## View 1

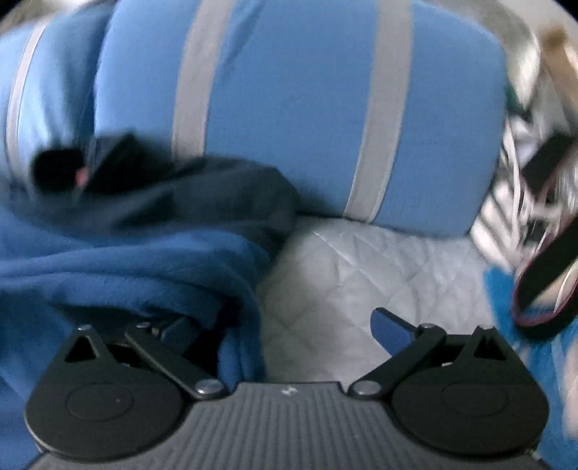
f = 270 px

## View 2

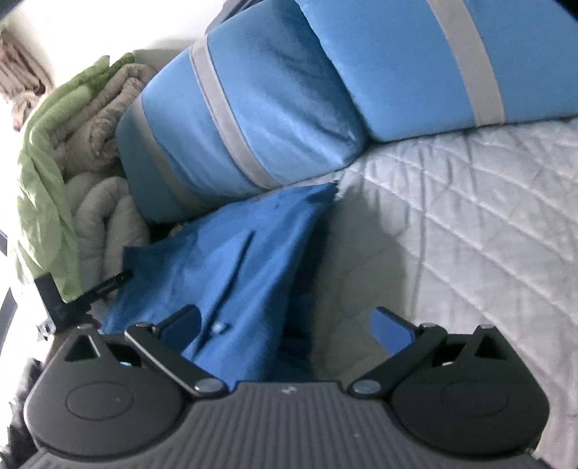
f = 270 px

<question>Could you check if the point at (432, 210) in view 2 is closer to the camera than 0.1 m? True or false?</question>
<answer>false</answer>
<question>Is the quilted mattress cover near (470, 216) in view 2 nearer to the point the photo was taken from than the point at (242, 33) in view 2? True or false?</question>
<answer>true</answer>
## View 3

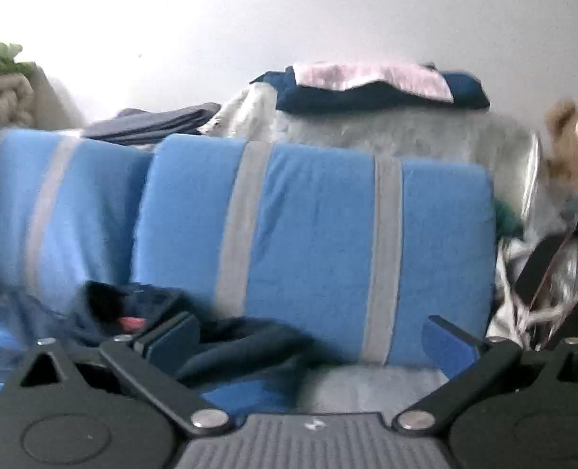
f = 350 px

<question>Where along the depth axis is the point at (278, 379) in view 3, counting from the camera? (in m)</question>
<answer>Its depth is about 0.392 m.</answer>
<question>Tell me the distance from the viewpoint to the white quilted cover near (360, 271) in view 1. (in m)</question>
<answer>Estimated at 0.263 m.</answer>
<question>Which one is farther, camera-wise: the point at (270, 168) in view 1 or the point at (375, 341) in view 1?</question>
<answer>Probably the point at (270, 168) in view 1.</answer>
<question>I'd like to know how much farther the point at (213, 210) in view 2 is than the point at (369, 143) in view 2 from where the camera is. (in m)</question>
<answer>It's 0.207 m farther away.</answer>
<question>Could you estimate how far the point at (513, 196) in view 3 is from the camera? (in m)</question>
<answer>I'd say 0.593 m.</answer>
